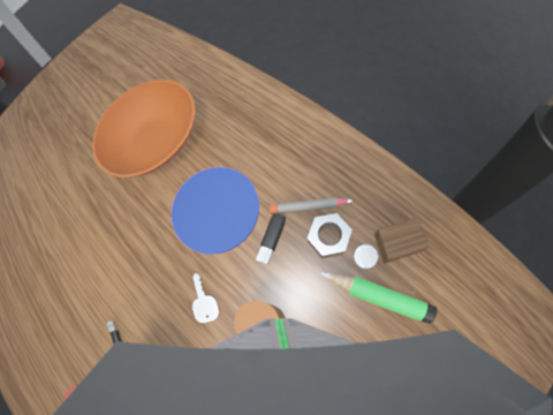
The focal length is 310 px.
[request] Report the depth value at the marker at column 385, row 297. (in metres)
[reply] 0.277
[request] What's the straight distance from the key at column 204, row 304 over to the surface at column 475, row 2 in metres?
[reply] 2.319
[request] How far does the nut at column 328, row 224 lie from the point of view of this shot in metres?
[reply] 0.314
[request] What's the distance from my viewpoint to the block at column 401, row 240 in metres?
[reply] 0.290
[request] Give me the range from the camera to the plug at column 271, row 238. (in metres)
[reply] 0.316
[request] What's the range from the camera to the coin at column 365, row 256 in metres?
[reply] 0.309
